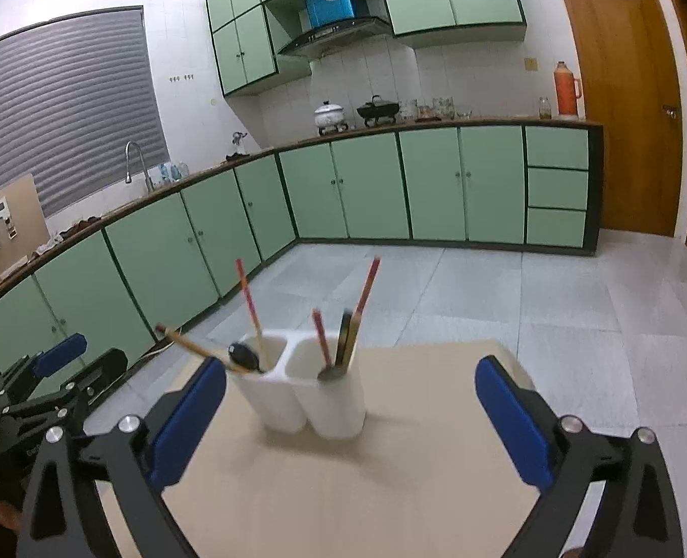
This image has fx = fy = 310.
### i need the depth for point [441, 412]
The depth is 0.360 meters.

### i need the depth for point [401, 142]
The depth is 1.667 meters.

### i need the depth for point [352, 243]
The depth is 2.239 meters.

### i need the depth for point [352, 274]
The depth is 1.833 meters.

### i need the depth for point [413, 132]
The depth is 1.602 meters.

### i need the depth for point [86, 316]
The depth is 1.095 meters.

